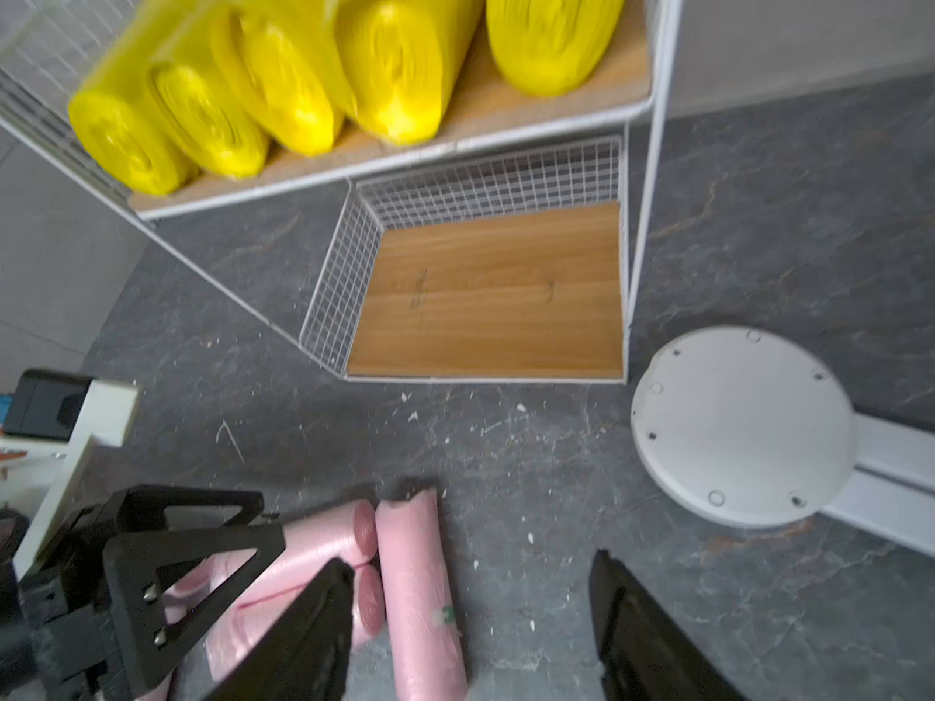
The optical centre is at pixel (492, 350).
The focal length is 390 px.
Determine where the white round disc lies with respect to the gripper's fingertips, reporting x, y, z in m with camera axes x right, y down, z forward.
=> (0.173, -0.013, 0.162)
